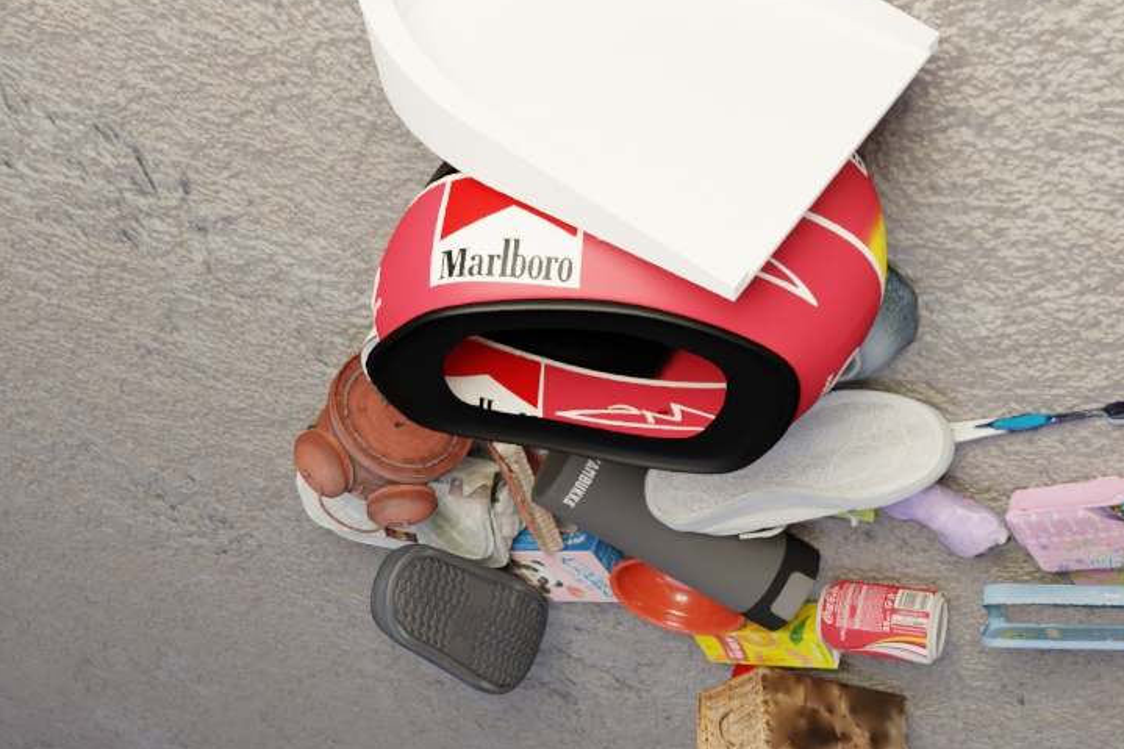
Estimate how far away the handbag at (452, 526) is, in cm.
130.1
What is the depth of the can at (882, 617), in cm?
125.4
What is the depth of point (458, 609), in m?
1.267
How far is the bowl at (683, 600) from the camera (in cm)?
131.2
